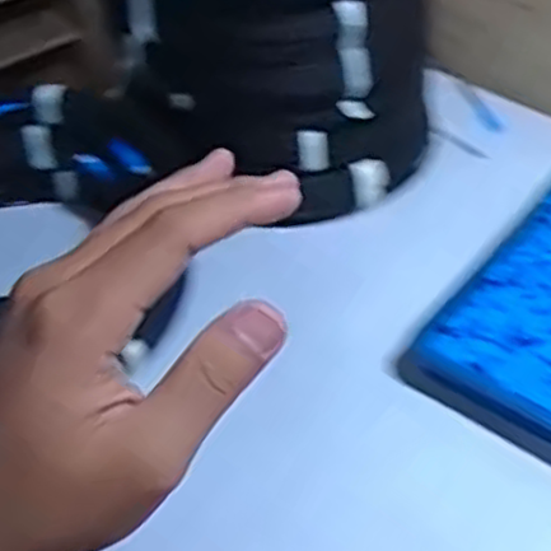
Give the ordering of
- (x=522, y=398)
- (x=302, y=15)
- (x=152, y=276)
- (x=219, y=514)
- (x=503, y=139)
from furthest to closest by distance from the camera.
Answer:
(x=503, y=139), (x=302, y=15), (x=522, y=398), (x=219, y=514), (x=152, y=276)

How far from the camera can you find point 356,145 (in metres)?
0.795

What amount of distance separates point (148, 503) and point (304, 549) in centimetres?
30.6

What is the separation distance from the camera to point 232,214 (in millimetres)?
283

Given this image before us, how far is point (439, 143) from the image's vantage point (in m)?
0.875

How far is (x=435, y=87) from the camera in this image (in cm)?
87.7

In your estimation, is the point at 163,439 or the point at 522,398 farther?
the point at 522,398

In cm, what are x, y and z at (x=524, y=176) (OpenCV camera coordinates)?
(24.2, -9.6, 83.6)

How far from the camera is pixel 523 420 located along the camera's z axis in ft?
2.106

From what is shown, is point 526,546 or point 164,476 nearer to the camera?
point 164,476

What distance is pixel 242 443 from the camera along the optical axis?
59.5 cm

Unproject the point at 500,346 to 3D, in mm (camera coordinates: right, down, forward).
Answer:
(177, 56, 680)

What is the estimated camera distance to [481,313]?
70.4cm

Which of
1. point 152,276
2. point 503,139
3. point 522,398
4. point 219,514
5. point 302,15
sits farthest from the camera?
point 503,139

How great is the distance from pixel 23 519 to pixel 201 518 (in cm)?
28.7

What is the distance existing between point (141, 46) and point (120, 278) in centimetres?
51.9

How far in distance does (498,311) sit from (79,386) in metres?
0.499

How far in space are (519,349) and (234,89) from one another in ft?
1.095

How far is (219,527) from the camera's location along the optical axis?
551mm

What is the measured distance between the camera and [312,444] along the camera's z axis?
2.022ft

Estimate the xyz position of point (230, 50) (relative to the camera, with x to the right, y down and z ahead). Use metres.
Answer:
(-0.037, -0.191, 0.745)

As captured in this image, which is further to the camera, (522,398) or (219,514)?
(522,398)

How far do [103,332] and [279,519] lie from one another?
1.097 feet
